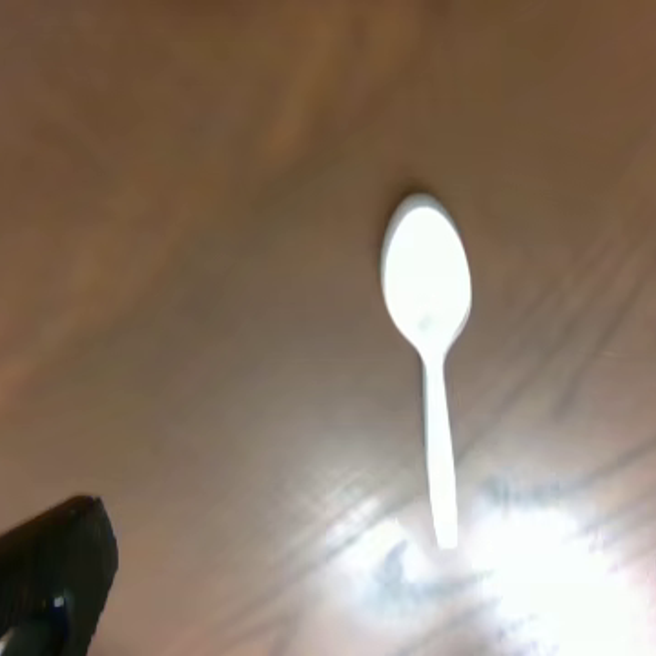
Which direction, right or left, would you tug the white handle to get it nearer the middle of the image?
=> left
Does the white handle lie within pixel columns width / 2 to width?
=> yes
